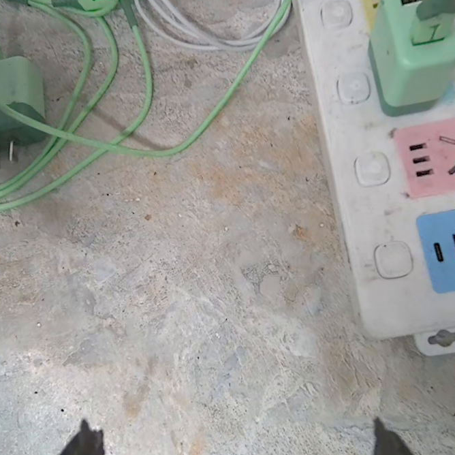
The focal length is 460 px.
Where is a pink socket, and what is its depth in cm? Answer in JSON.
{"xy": [439, 160], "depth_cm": 22.1}
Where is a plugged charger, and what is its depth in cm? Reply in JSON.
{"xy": [414, 60], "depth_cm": 18.7}
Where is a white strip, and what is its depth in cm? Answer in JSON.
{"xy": [336, 131], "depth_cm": 23.3}
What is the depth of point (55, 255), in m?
0.271
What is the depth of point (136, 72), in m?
0.294
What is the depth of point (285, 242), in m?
0.253
